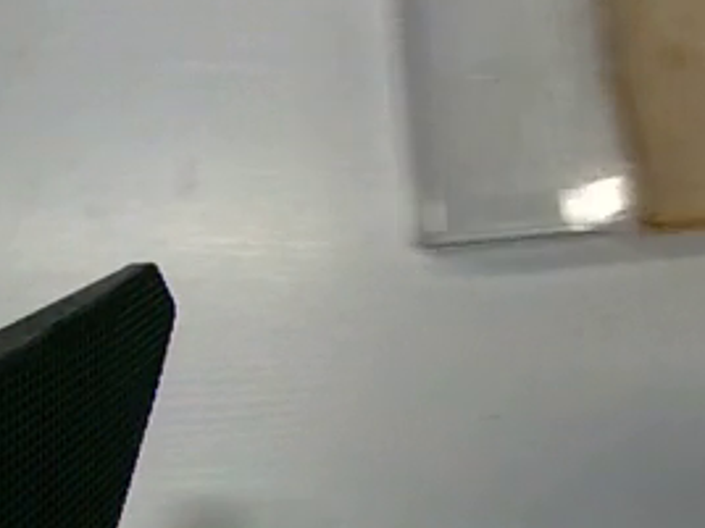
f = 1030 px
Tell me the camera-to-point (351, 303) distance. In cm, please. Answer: about 43.2 centimeters
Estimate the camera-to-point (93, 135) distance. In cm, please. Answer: about 44.2 centimeters
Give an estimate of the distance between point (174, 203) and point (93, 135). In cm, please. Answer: about 4.5 centimeters
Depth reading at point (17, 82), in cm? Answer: about 44.5 centimeters
